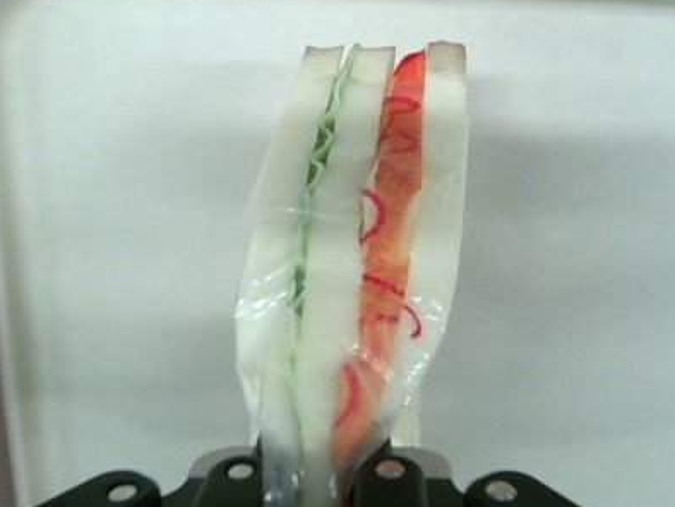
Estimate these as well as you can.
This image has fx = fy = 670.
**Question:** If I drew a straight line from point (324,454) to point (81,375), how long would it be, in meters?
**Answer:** That's roughly 0.187 m.

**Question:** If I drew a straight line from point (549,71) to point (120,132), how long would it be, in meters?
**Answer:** That's roughly 0.161 m.

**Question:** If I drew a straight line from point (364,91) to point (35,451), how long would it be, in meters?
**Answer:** That's roughly 0.229 m.

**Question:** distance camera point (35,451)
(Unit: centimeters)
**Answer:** Close to 29.3 cm.

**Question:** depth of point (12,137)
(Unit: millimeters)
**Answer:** Depth: 249 mm.

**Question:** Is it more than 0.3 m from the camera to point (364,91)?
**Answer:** No.

